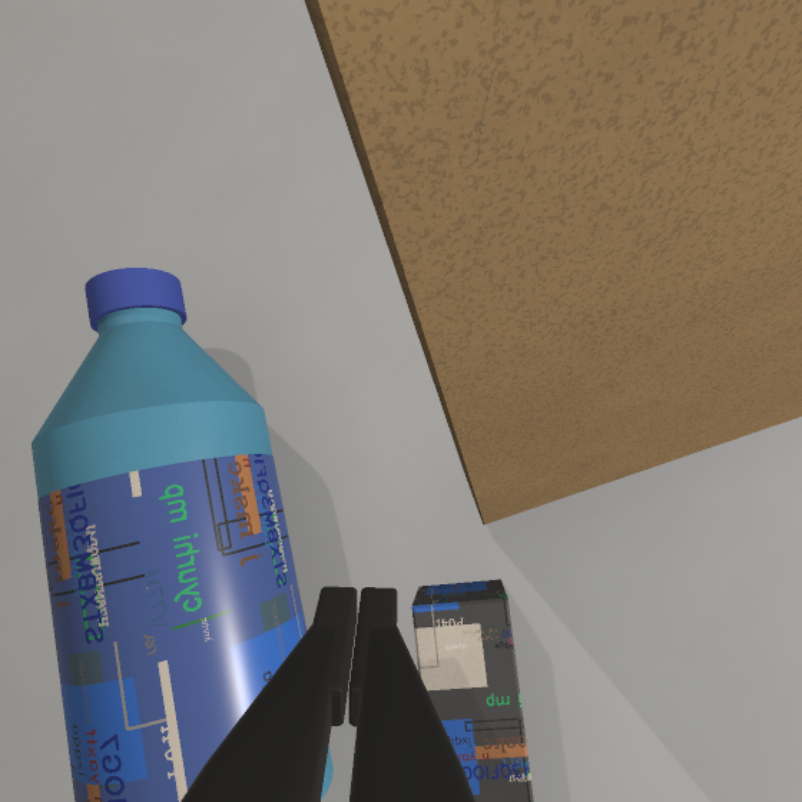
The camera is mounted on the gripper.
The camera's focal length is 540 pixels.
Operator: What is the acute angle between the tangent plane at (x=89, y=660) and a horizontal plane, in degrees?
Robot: 15
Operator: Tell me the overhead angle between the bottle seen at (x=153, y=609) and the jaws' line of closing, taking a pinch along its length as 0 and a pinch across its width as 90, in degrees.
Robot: 76
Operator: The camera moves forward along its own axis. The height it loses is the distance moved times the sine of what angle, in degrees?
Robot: 80
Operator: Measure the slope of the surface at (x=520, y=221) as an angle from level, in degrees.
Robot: 72
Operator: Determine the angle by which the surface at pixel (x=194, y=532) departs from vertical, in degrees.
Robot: 52
